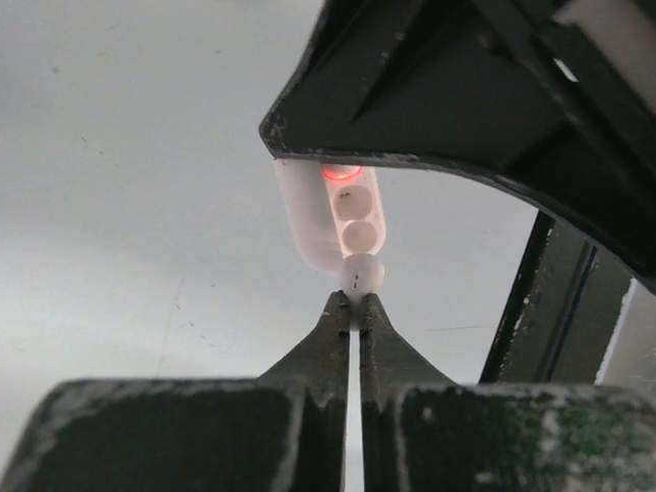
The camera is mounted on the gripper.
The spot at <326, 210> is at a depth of 15.6 cm.
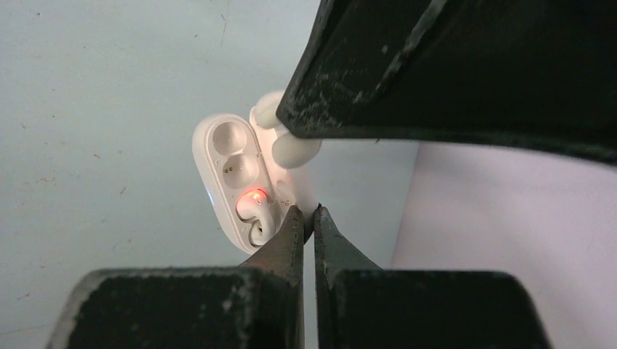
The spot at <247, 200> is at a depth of 13.8 cm.
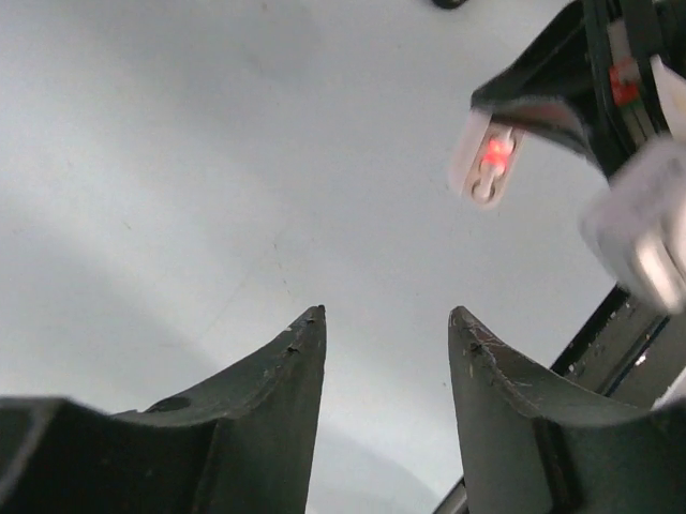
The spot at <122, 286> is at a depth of 42.5 cm.
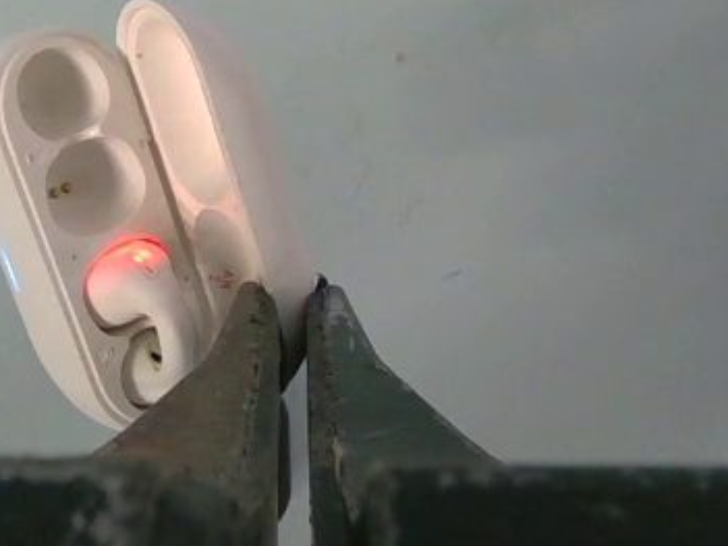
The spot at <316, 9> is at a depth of 36.9 cm.
